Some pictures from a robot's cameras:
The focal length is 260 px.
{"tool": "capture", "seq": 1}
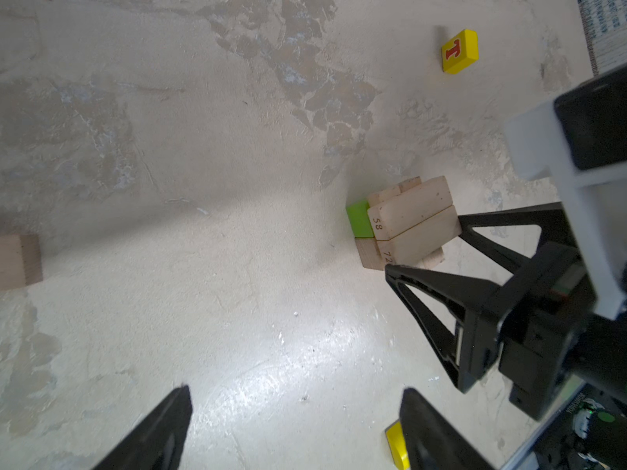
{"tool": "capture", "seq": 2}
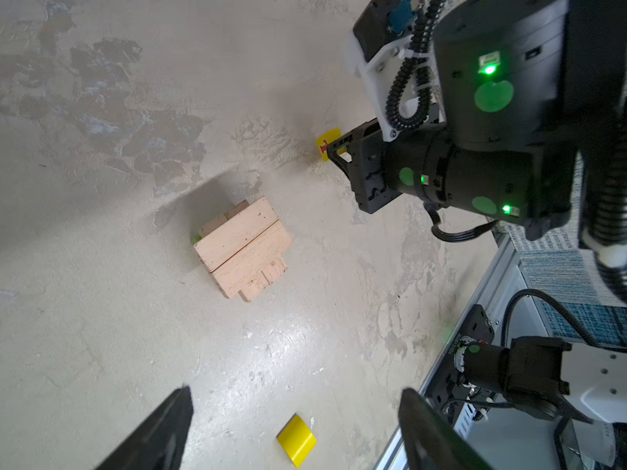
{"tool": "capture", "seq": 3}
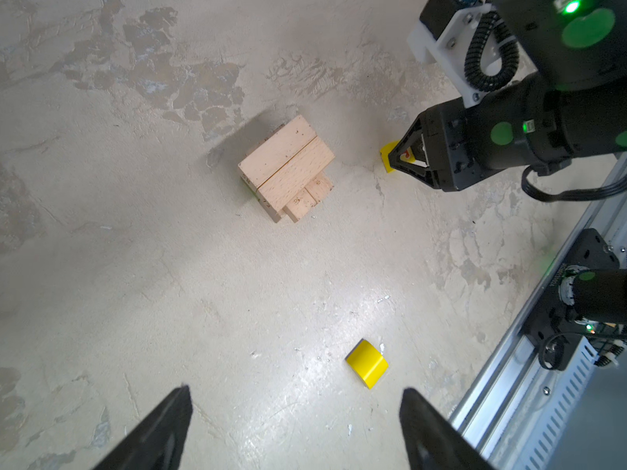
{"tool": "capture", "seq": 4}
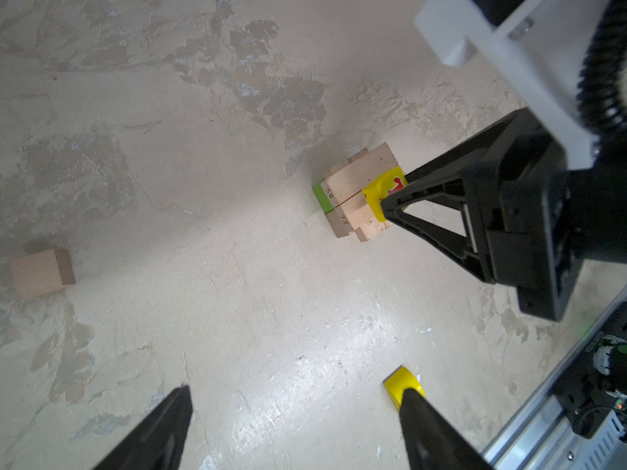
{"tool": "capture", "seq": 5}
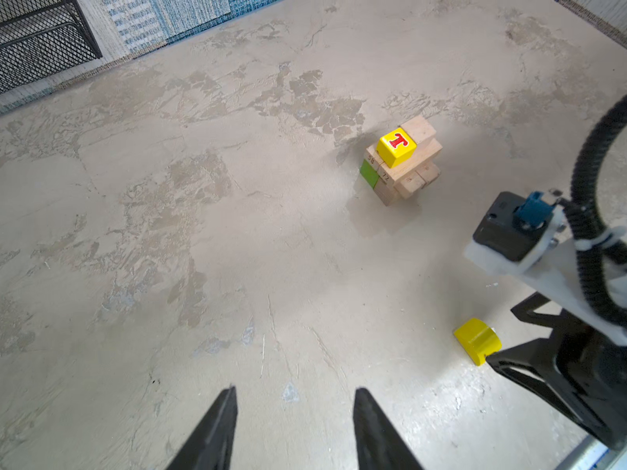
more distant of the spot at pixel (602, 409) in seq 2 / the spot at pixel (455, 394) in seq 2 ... spot at pixel (455, 394) in seq 2
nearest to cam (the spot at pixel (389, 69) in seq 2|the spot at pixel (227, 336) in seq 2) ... spot at pixel (389, 69) in seq 2
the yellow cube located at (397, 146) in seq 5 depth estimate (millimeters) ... 286
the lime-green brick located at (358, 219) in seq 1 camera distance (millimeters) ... 245
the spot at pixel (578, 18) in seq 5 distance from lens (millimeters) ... 496
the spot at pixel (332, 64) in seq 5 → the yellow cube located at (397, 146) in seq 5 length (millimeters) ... 234
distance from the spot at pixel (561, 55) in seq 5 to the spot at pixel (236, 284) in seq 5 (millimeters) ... 624
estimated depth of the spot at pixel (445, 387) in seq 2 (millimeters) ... 423
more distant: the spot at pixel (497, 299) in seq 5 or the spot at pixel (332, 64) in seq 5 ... spot at pixel (332, 64) in seq 5
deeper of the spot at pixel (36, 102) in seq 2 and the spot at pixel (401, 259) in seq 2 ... spot at pixel (401, 259) in seq 2
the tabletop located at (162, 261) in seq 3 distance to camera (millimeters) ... 238
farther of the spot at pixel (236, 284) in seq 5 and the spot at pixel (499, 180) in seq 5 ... spot at pixel (499, 180) in seq 5
